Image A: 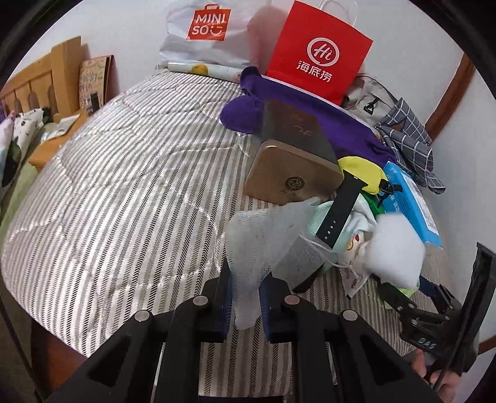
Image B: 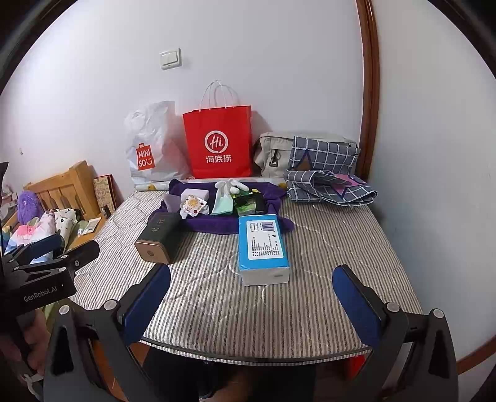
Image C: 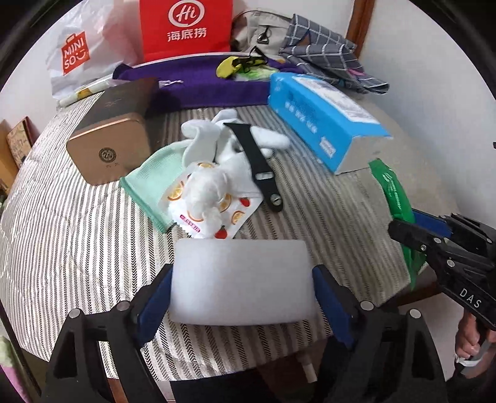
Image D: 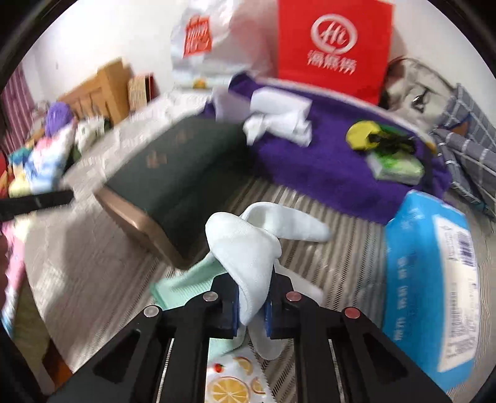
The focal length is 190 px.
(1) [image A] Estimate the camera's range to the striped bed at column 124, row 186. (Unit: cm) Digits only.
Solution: 15.4
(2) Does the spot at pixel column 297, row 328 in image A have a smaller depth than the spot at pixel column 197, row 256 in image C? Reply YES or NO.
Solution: YES.
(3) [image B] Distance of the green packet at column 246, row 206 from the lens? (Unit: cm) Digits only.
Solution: 53.1
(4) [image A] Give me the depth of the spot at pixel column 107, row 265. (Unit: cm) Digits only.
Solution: 11.4
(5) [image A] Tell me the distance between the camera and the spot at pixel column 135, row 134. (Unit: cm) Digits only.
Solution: 19.7
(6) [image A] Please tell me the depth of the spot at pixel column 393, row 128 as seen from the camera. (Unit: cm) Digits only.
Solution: 40.1
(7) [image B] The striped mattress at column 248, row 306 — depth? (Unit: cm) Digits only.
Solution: 31.7
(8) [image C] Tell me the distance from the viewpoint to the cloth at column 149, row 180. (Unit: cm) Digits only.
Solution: 14.6
